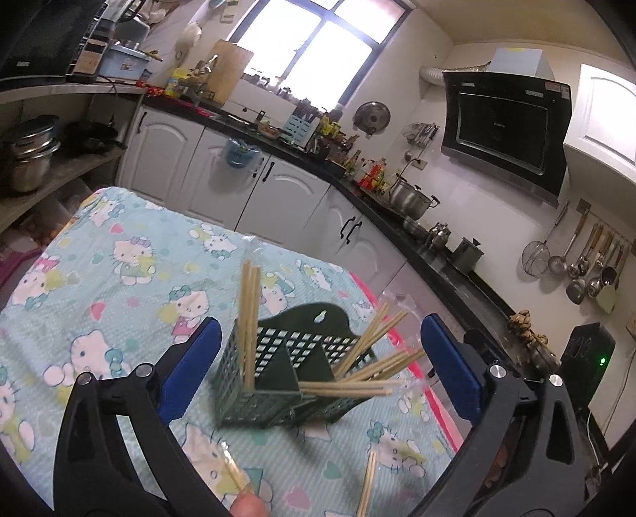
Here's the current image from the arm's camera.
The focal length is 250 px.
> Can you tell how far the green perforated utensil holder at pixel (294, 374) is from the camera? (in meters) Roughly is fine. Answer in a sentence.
The camera sees the green perforated utensil holder at pixel (294, 374) at a depth of 0.22 m.
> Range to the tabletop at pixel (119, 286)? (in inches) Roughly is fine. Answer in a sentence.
Measured from the camera, the tabletop at pixel (119, 286) is 11 in away.
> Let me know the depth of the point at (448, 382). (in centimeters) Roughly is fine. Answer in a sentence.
The point at (448, 382) has a depth from the camera of 8 cm.
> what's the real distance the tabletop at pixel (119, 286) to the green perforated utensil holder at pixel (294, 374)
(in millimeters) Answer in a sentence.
The direct distance between the tabletop at pixel (119, 286) and the green perforated utensil holder at pixel (294, 374) works out to 286 mm.
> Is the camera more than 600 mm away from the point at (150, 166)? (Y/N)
Y
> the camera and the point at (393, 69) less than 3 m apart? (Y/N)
Y
